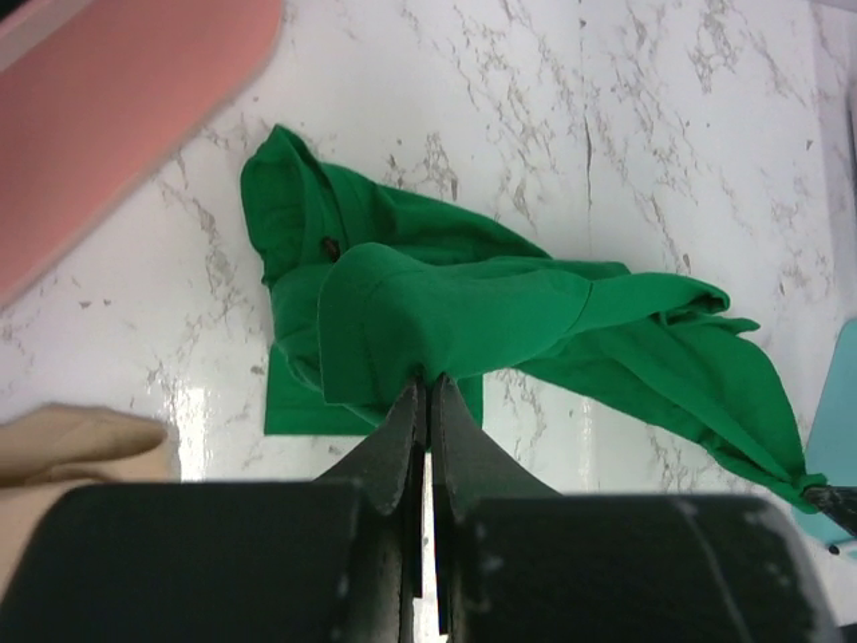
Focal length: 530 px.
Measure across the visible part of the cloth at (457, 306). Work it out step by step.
Actual size: about 43.2 cm
Endpoints: (264, 279), (760, 350)
Apparent size = sqrt((760 - 264)^2 + (350 - 279)^2) = 501 px
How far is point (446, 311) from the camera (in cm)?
18.6
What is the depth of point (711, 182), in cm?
54.1
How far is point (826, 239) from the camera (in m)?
0.58
